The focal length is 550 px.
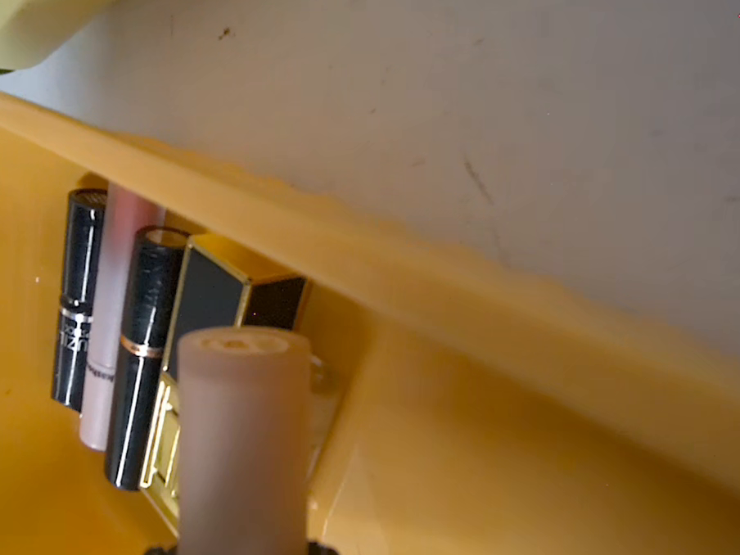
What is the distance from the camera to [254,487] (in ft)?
0.247

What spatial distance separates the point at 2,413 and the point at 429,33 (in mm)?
181

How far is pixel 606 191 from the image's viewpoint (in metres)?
0.104

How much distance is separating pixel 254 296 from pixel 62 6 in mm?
97

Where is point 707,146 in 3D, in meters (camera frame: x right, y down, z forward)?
(0.048, -0.018, 0.097)

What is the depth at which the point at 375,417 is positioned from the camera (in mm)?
132

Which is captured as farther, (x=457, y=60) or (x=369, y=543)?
(x=369, y=543)

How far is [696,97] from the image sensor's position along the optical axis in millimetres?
97

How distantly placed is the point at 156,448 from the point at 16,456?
7.2 centimetres

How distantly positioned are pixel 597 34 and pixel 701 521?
0.242 feet

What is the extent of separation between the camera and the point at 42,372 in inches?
7.20

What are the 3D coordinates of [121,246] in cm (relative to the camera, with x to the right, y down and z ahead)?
(-7.4, -0.9, 15.2)

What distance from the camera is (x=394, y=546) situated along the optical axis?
13.4 centimetres

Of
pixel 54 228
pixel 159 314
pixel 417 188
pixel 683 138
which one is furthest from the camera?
pixel 54 228

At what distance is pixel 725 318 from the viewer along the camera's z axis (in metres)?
0.099

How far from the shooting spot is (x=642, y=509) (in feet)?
0.350

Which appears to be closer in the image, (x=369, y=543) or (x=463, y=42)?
(x=463, y=42)
